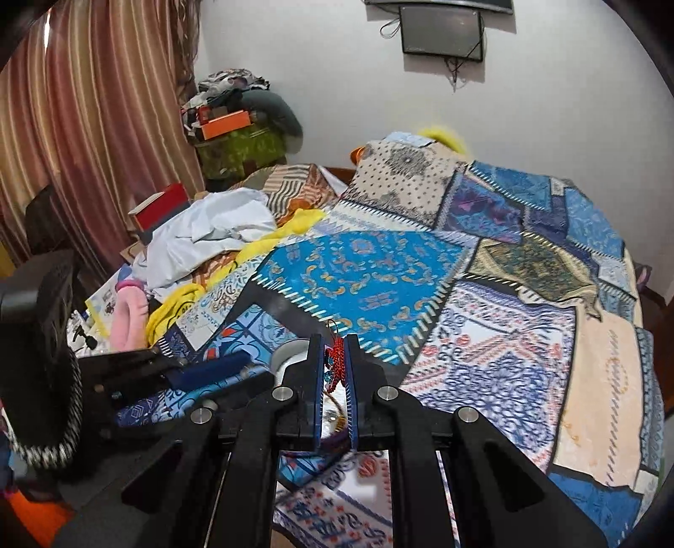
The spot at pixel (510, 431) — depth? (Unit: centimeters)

13

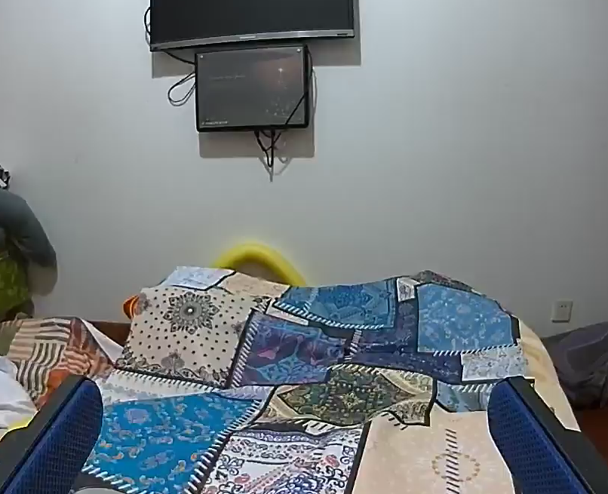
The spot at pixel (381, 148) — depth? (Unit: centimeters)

159

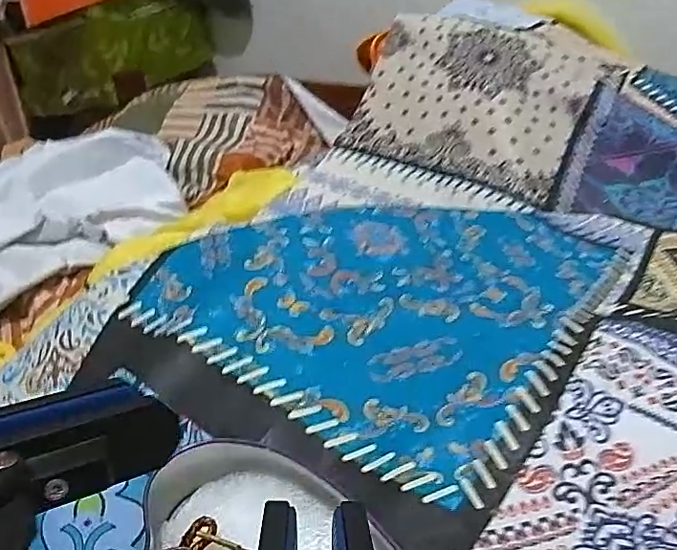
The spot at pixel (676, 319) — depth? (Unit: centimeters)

28

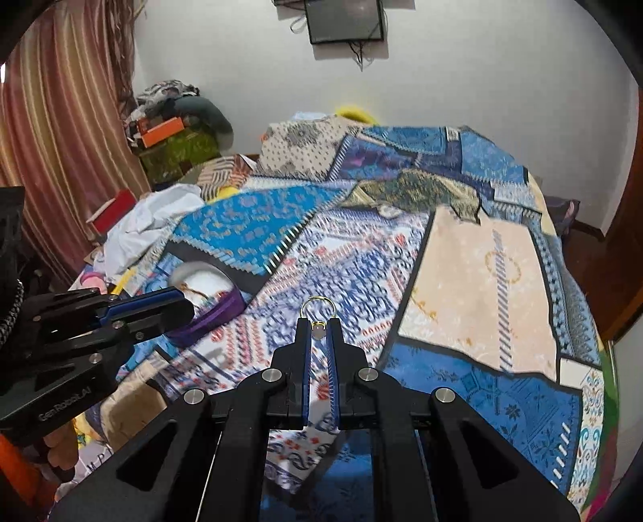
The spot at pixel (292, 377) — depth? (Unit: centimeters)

8

